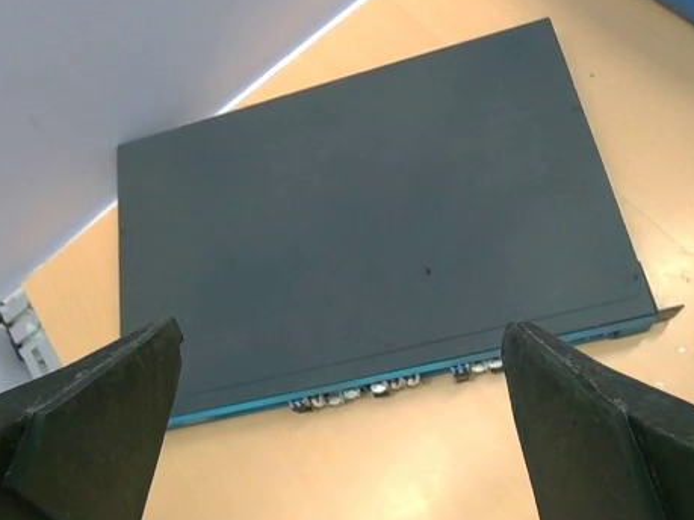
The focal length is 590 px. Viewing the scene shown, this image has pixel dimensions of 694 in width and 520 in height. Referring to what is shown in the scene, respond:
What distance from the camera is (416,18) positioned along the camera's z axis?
624 mm

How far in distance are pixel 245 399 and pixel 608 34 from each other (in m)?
0.475

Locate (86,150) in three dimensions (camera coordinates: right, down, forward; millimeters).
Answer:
(-253, -107, 582)

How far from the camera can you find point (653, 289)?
1.541 ft

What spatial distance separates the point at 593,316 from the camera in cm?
43.5

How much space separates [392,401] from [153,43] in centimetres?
38.4

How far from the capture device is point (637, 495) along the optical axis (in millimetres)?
77

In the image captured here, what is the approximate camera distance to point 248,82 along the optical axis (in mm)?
645

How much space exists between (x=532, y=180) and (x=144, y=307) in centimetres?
35.8

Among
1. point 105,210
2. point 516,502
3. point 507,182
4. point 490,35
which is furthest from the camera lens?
point 105,210

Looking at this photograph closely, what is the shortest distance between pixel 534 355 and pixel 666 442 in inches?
2.10

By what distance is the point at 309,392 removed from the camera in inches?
18.65

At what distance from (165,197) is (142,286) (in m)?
0.090

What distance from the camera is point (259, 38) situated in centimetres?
61.2

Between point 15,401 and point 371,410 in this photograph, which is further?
point 371,410

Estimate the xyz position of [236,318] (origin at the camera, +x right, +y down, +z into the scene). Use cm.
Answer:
(-9.5, 5.0, 51.2)

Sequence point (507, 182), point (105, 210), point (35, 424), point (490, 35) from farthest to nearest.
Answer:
point (105, 210)
point (490, 35)
point (507, 182)
point (35, 424)

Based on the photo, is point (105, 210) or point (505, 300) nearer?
point (505, 300)

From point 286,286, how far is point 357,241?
7.2 cm

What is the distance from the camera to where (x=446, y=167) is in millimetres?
507

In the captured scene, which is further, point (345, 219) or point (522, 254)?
point (345, 219)

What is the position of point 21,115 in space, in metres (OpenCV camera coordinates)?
(-0.280, -0.124, 0.515)

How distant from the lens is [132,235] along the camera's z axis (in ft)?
1.871
